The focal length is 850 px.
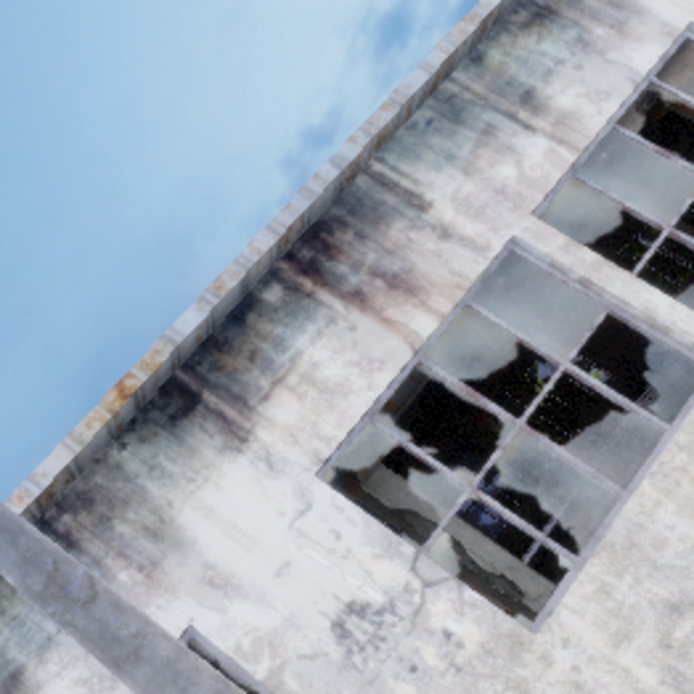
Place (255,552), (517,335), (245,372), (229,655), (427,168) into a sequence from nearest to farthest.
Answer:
(229,655) < (255,552) < (245,372) < (517,335) < (427,168)

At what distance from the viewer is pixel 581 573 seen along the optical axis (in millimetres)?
8361

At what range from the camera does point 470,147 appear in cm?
1092

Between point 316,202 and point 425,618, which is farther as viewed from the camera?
point 316,202

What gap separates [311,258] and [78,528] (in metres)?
4.01

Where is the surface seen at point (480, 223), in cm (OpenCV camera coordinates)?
(143, -130, 1037)

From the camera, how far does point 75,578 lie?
340 centimetres

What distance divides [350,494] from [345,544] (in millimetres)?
3824

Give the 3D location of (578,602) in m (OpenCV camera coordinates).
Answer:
(2.19, 2.49, 8.21)

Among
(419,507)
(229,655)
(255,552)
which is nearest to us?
(229,655)

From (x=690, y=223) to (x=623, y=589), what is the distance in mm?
24902

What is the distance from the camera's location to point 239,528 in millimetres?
8204

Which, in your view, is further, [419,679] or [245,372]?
[245,372]

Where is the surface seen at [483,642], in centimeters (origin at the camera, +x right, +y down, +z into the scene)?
(127, 282, 791)

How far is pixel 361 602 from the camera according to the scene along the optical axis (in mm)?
7965

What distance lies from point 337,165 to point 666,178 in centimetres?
2862

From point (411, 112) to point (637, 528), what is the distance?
5.53m

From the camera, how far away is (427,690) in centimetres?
761

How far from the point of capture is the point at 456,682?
7684 millimetres

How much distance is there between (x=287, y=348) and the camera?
9297 mm

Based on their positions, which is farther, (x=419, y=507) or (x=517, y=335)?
(x=419, y=507)

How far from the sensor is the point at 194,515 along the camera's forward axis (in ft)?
27.0

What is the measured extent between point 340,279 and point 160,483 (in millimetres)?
3101
